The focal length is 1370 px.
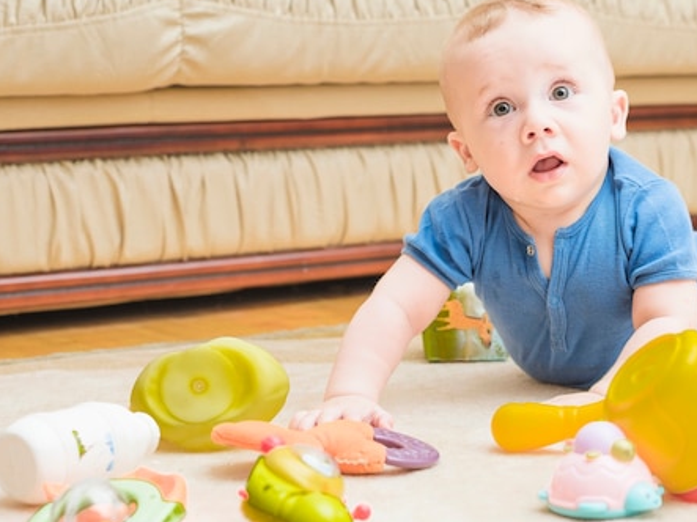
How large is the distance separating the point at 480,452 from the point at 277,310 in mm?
848

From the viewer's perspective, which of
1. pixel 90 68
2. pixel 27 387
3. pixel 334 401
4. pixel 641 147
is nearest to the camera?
pixel 334 401

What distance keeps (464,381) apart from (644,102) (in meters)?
0.95

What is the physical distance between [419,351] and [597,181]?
1.31ft

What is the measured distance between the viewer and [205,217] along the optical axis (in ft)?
5.91

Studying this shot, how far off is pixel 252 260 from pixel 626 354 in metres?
0.81

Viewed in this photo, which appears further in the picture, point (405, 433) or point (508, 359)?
point (508, 359)

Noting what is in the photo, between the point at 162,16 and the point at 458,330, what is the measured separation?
556 millimetres

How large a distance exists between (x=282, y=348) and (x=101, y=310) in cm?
44

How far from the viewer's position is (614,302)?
1.22 metres

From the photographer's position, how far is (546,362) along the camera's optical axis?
1.29 m

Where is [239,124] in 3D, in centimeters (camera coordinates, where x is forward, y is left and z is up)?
(183, 14, 18)

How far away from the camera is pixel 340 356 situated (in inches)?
46.8

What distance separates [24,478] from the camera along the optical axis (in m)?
0.90

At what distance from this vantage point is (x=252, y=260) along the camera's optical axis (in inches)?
73.1

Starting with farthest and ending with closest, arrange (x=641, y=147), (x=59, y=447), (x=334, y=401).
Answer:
(x=641, y=147) > (x=334, y=401) > (x=59, y=447)

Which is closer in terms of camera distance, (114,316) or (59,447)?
(59,447)

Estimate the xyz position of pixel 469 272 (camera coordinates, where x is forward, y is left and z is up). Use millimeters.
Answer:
(1267, -112, -11)

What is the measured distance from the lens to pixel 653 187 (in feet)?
4.03

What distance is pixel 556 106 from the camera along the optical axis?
1.14 m

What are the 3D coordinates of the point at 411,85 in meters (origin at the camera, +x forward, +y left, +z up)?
(1.95, -0.09, 0.25)

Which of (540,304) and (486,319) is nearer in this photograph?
(540,304)

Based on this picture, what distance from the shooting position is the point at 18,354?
1.59 m
